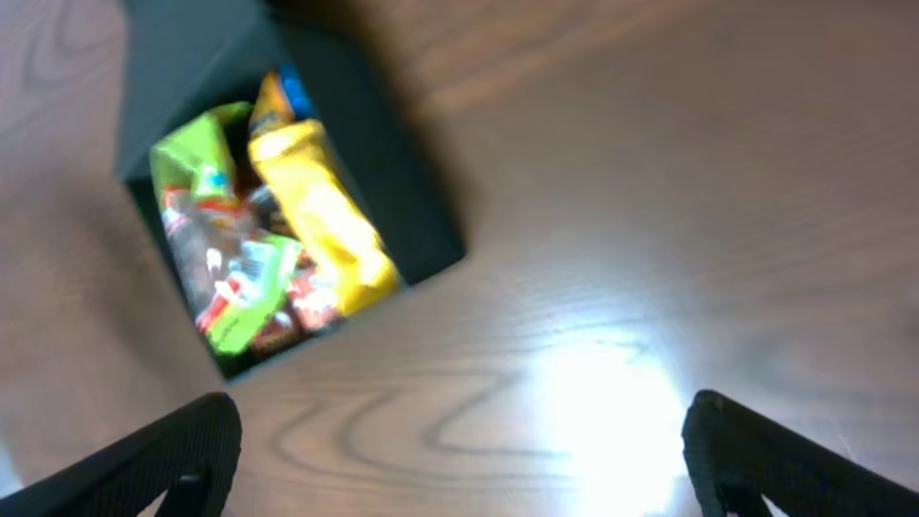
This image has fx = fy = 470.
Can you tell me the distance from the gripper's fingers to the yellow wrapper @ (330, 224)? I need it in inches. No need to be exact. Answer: 8 in
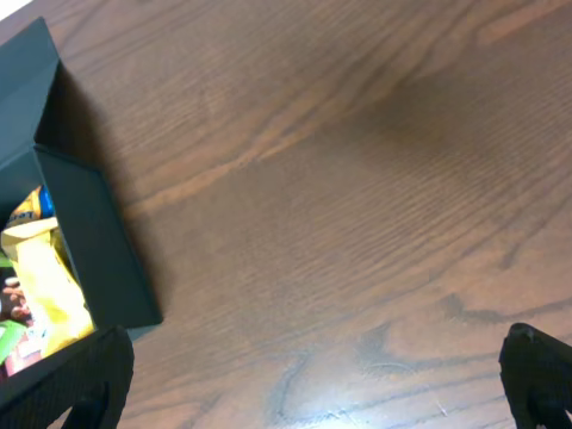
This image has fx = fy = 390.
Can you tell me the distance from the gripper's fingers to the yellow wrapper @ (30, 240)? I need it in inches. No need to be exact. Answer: 13 in
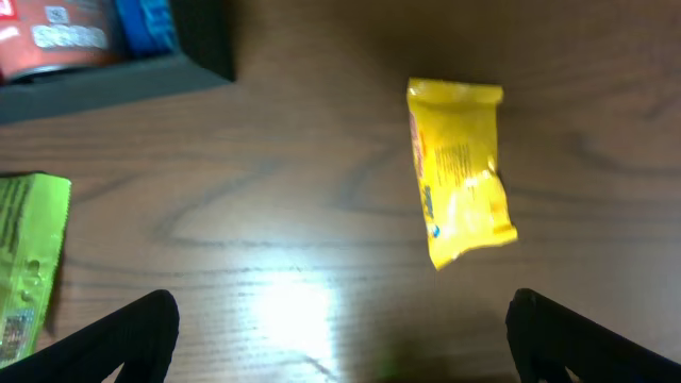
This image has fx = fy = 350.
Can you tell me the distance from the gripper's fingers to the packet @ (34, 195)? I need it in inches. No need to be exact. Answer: 11 in
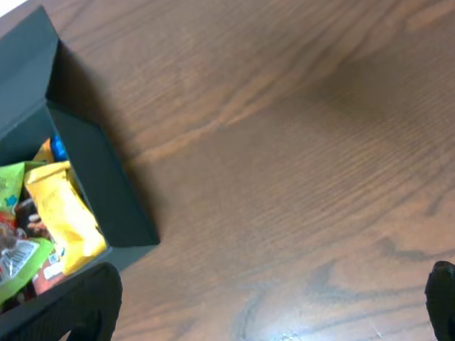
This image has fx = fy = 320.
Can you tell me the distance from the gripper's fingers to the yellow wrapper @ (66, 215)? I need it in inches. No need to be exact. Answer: 11 in
